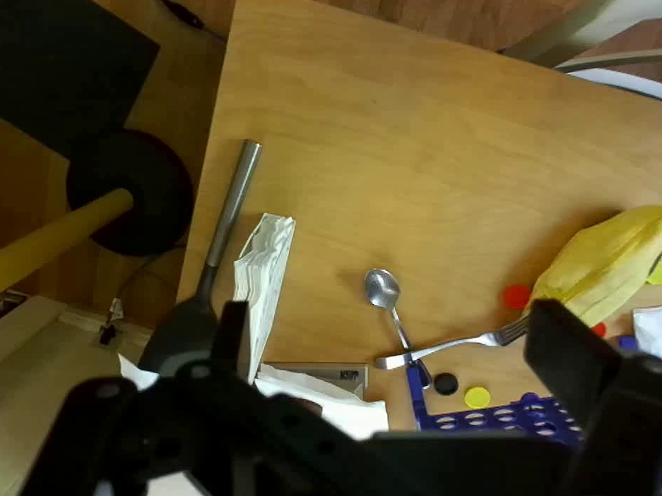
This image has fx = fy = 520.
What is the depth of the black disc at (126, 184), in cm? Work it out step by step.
Actual size ≈ 41.1 cm
Opposite edges: (110, 133), (150, 254)
Size in the image = sqrt((150 - 110)^2 + (254 - 133)^2) = 127 px
Distance = focal length * actual size / size in the image = 520 * 41.1 / 127 = 168.3 cm
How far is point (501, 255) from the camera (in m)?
0.621
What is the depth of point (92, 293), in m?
1.976
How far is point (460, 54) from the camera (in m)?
0.547
